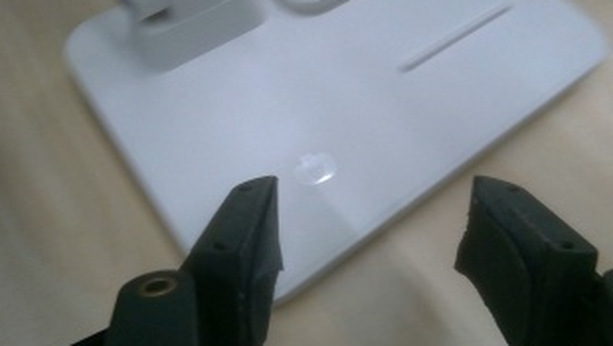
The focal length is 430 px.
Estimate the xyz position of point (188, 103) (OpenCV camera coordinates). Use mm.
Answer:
(-38, -23, 144)

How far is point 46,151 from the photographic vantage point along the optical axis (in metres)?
0.16

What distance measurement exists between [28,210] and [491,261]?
0.465 feet

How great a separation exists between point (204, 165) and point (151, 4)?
0.165ft

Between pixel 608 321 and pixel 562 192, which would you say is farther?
pixel 562 192

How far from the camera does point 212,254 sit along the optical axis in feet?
0.22

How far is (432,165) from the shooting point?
0.13 meters

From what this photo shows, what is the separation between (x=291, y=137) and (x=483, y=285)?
2.96 inches

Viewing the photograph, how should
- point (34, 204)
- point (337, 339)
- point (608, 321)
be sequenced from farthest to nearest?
1. point (34, 204)
2. point (337, 339)
3. point (608, 321)

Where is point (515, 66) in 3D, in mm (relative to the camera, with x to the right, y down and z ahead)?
(75, -38, 150)

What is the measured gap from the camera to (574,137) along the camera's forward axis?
153mm

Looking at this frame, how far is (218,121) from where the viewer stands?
5.53 inches

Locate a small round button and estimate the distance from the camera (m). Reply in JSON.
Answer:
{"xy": [313, 169], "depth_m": 0.132}

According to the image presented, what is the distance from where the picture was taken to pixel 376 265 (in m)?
0.13

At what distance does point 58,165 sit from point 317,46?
99 mm

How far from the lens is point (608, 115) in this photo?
6.17 inches

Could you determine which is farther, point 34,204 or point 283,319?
point 34,204

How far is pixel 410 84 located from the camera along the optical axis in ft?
0.48
